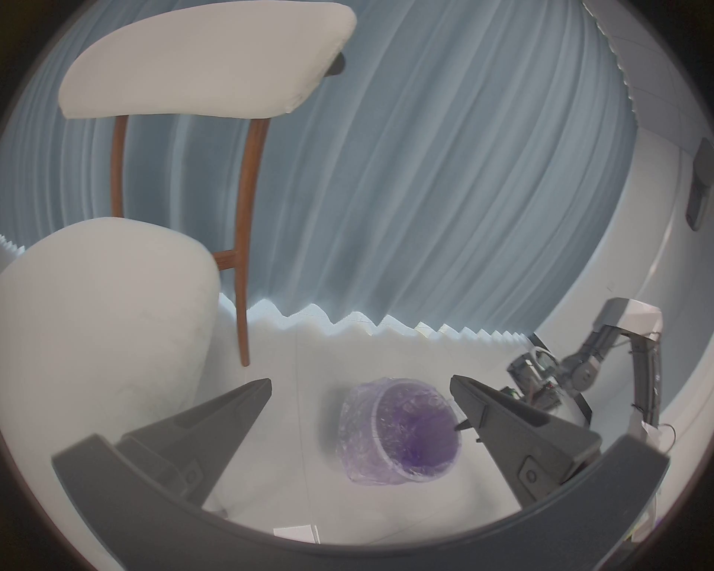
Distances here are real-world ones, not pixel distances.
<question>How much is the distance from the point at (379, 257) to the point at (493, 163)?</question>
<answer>around 52.2 cm</answer>
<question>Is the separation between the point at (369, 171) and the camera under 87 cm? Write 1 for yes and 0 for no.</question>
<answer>1</answer>
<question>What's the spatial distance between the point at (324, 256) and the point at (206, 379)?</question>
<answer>around 52.4 cm</answer>
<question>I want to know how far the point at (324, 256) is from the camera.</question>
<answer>around 62.5 cm</answer>
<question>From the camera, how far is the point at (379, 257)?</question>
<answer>around 68.4 cm</answer>
